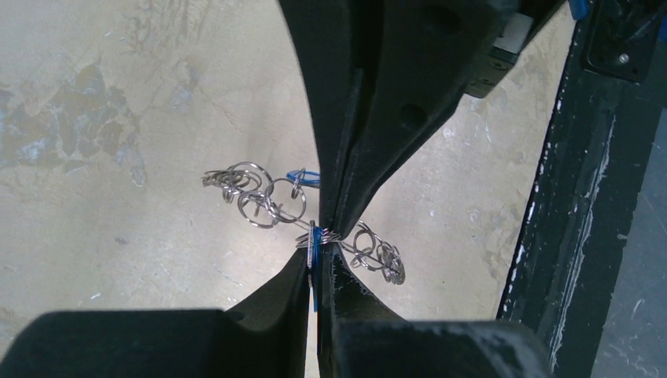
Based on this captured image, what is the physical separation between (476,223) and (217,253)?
0.254m

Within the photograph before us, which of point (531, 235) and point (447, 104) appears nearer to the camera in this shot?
point (447, 104)

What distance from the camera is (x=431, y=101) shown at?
8.1 centimetres

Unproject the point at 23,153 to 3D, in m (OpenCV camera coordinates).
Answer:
(-0.275, -0.033, 0.292)

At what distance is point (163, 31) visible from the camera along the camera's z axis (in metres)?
0.304

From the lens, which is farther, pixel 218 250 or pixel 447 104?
pixel 218 250

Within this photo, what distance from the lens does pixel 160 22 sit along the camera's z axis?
0.304m

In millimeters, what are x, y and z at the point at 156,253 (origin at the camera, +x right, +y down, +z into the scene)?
(-165, 56, 305)

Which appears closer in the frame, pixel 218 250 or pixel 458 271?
pixel 218 250

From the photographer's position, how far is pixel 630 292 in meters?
0.353

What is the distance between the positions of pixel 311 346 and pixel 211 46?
292 millimetres

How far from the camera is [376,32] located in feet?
0.258

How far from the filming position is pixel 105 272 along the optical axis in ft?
0.984

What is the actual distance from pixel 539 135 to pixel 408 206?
0.521 ft

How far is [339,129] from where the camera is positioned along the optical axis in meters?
0.104

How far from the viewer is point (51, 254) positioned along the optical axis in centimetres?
29.5

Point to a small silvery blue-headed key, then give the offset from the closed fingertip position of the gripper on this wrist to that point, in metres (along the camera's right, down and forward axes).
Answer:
(314,242), offset (-0.001, -0.005, -0.018)

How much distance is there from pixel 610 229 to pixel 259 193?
1.190 feet
